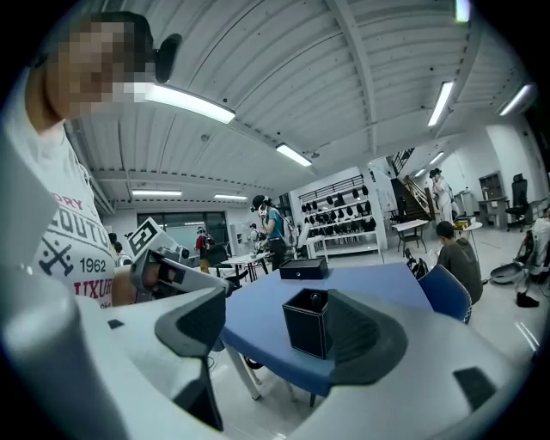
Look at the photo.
[request] Could you check if the surface at (x=369, y=142) is closer to the camera than 500 cm? True or false?
[reply] True.
[request] What is the distance between the camera and the pen holder at (x=308, y=326) in cm? Use a full sentence.
[reply] As far as I can tell, the pen holder at (x=308, y=326) is 20 cm from the camera.
[request] Does the surface at (x=384, y=198) fall at a range of less than 300 cm from the camera? True or false?
[reply] False.
[request] Let me know the depth of the surface at (x=269, y=328). (Unit: cm) Use a full sentence.
[reply] The image puts the surface at (x=269, y=328) at a depth of 31 cm.
[request] Need to know the nearer one: the surface at (x=356, y=136) or the surface at (x=368, y=184). Use a full sentence.
[reply] The nearer to the camera, of the surface at (x=356, y=136) and the surface at (x=368, y=184), is the surface at (x=356, y=136).
